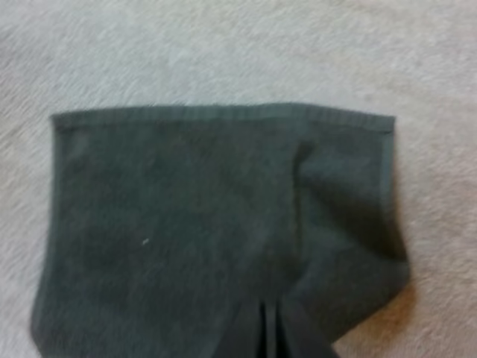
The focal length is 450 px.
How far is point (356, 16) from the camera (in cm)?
31.0
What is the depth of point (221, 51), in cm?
31.1
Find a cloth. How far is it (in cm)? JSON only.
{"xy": [187, 224], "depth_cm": 30.5}
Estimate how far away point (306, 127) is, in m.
0.309
